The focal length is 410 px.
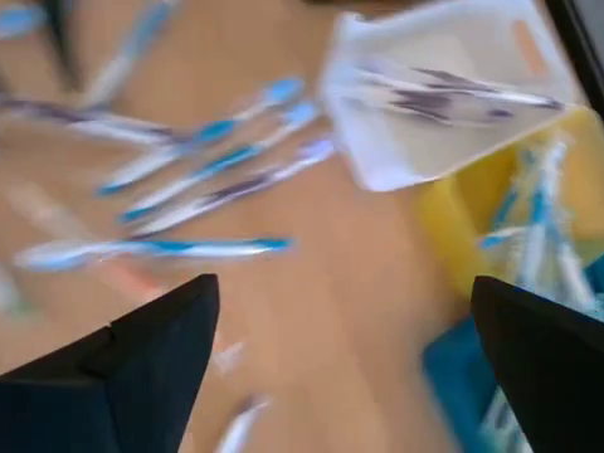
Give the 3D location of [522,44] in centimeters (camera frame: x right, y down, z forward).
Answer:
(20.5, -16.9, 37.2)

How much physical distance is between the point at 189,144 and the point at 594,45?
1.537ft

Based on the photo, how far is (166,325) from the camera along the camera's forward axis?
7.6cm

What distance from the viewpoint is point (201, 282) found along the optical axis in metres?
0.099

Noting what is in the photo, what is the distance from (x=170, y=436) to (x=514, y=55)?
1.403 ft

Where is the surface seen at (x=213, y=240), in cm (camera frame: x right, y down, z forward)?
(-7.0, 1.1, 32.4)

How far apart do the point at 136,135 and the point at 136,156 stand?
0.057 feet

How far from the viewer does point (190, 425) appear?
302 millimetres

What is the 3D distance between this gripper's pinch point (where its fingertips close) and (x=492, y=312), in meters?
0.035

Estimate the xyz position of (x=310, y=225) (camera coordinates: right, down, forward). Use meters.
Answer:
(0.007, -0.001, 0.349)

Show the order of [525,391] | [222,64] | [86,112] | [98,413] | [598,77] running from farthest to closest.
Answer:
[598,77], [222,64], [86,112], [525,391], [98,413]

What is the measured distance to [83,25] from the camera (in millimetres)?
323

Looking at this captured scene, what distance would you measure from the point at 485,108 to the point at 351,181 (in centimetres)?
13.9

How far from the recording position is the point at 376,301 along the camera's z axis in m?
0.357

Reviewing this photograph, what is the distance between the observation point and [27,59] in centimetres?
30.8

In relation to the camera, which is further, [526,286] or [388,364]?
[388,364]

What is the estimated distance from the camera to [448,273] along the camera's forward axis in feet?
1.235

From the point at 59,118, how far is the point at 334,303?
0.829 ft

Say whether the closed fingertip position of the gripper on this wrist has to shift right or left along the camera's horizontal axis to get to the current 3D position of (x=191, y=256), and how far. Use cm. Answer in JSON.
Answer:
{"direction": "left", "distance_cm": 9.6}

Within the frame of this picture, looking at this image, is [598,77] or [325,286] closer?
[325,286]

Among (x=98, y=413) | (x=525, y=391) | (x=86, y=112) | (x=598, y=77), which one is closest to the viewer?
(x=98, y=413)

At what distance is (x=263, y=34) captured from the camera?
36.3 cm

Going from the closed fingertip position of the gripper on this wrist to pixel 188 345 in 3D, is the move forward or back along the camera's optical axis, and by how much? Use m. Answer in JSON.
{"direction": "back", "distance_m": 0.023}

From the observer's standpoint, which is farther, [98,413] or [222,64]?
[222,64]

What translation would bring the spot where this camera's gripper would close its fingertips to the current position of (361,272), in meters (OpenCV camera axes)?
(0.039, 0.022, 0.247)

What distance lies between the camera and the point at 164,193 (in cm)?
31.4

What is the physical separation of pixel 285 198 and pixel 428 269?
14.8 centimetres
